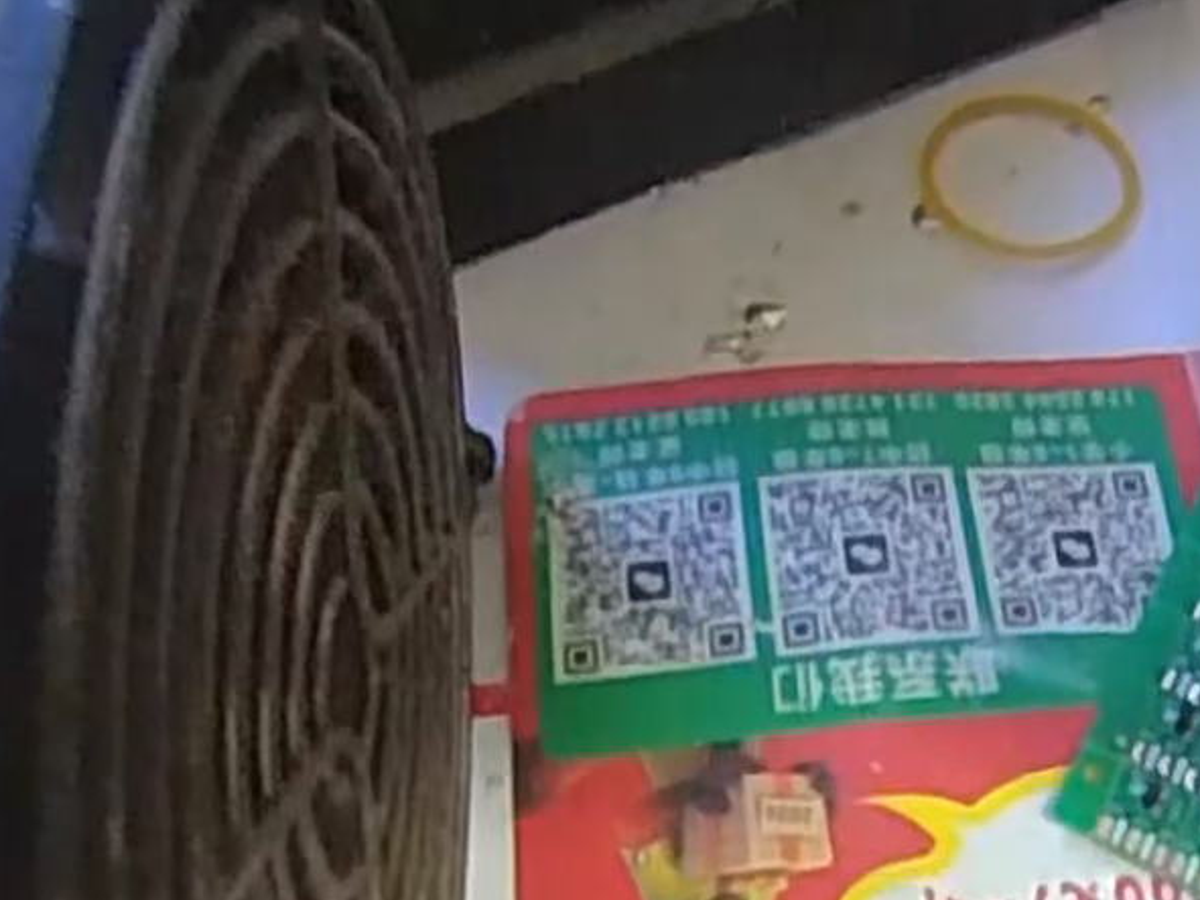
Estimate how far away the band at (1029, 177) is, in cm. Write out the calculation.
Edges: (915, 180), (1143, 180)
Real size ≈ 3.3 cm
Size in the image = 1143 - 915 = 228 px
Focal length ≈ 1630 px
Depth = focal length × real size / size in the image = 1630 × 3.3 / 228 = 23.6 cm
